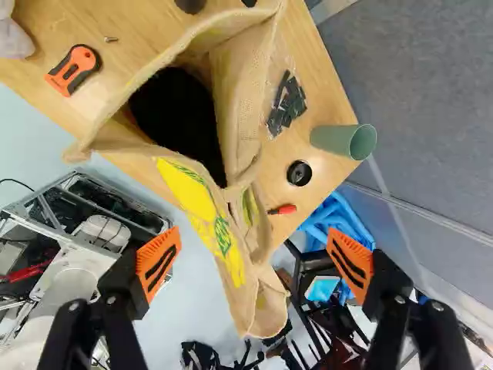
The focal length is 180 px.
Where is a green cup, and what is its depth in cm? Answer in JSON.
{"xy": [333, 138], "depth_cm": 47.9}
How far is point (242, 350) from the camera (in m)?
2.077
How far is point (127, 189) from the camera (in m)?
1.038
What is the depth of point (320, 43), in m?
0.492
